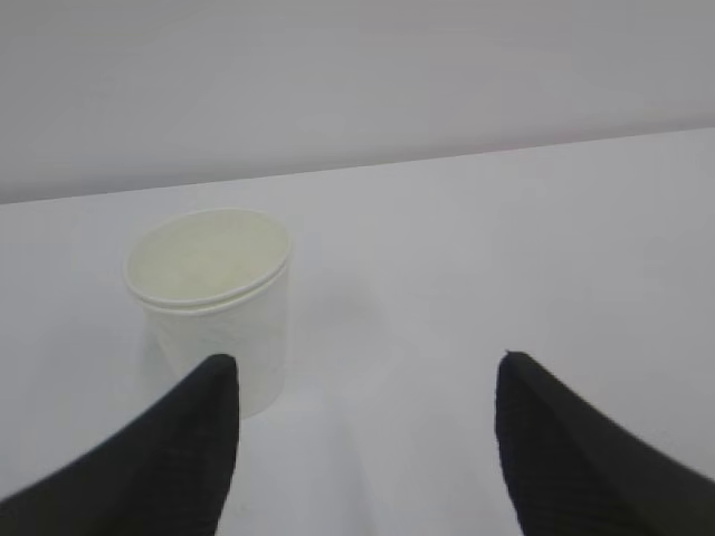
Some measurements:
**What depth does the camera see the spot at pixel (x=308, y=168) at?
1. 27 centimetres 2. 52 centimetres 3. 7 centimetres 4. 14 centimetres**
2. 52 centimetres

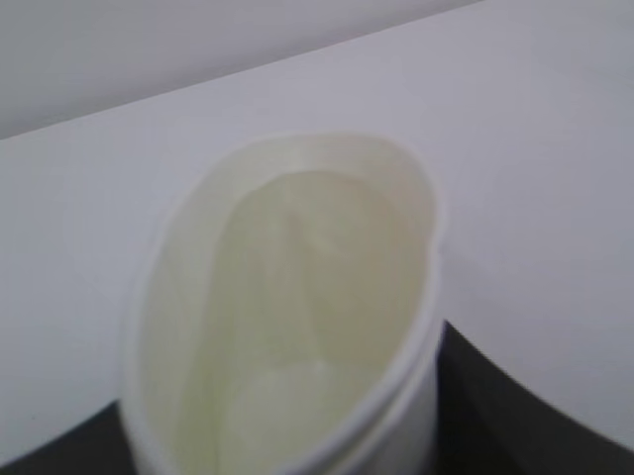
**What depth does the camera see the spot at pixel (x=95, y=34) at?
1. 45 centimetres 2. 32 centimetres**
2. 32 centimetres

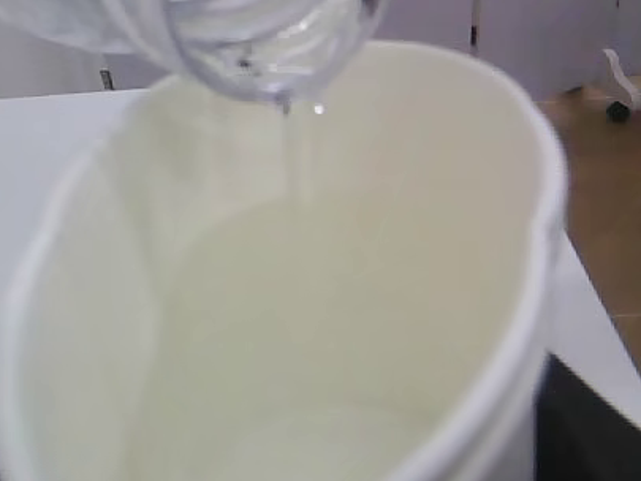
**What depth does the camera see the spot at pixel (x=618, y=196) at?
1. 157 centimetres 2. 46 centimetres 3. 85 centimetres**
1. 157 centimetres

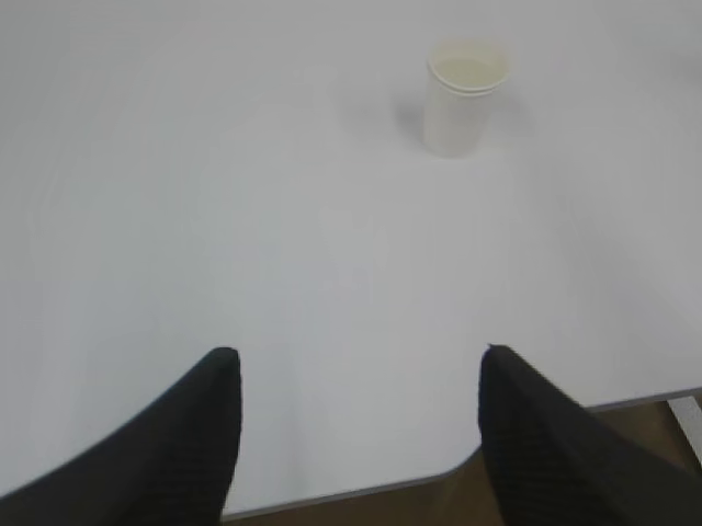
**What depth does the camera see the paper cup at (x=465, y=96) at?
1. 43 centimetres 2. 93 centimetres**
1. 43 centimetres

